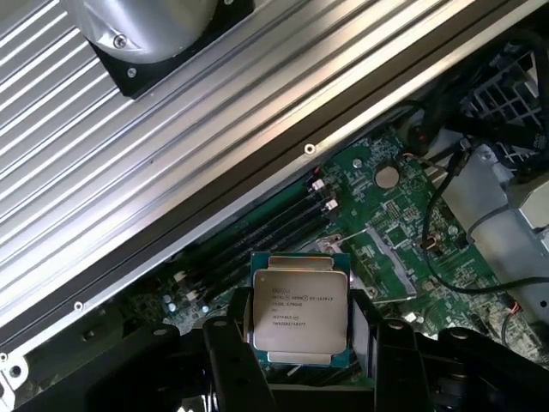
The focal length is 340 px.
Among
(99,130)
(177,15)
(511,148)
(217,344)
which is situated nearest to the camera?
(217,344)

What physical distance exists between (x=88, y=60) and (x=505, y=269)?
0.46 meters

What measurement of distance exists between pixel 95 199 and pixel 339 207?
25.1cm

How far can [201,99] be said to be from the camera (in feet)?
1.12

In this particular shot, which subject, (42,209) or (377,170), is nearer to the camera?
(377,170)

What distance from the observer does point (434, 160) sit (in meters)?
0.31

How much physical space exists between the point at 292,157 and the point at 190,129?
0.712 feet

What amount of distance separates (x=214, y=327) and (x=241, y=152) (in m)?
0.25

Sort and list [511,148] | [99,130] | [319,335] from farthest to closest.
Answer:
[99,130]
[511,148]
[319,335]

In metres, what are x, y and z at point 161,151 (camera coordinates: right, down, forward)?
(-0.115, -0.060, 0.346)

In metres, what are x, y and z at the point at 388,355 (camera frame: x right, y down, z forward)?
(0.028, 0.036, 0.084)

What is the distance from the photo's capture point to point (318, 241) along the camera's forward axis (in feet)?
0.98

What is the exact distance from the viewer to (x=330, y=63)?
32.7 cm

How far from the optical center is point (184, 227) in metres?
0.16

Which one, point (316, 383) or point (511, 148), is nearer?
point (511, 148)

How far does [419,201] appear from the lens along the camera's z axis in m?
0.29

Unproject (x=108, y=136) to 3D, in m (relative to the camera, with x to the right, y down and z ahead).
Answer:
(-0.173, -0.076, 0.352)

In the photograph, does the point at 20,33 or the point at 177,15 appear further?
the point at 20,33

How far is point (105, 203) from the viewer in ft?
1.16

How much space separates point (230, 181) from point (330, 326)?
0.08 metres

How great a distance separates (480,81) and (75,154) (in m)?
0.39

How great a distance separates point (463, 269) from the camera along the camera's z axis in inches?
11.48

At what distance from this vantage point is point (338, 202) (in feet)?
0.99
